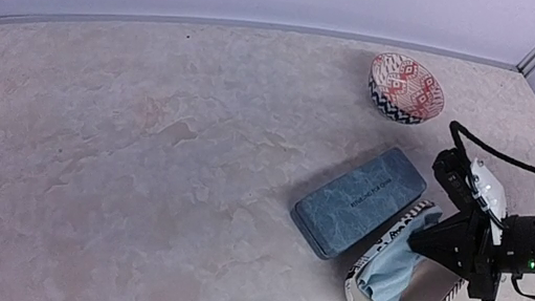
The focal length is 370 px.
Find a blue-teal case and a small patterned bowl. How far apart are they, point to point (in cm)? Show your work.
Blue-teal case: at (350, 207), depth: about 37.9 cm
Small patterned bowl: at (405, 91), depth: about 54.6 cm
Offset in the image plane: about 17.8 cm
Depth offset = 54.6 - 37.9 = 16.7 cm
Distance = sqrt(offset in the image plane^2 + depth offset^2) = sqrt(17.8^2 + 16.7^2) = 24.4 cm
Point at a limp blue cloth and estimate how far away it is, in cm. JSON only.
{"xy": [384, 278], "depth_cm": 35.6}
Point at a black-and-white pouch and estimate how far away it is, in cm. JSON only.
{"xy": [433, 285], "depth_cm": 36.3}
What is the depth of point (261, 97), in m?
0.46
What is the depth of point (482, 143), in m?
0.54
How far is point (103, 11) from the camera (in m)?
0.46
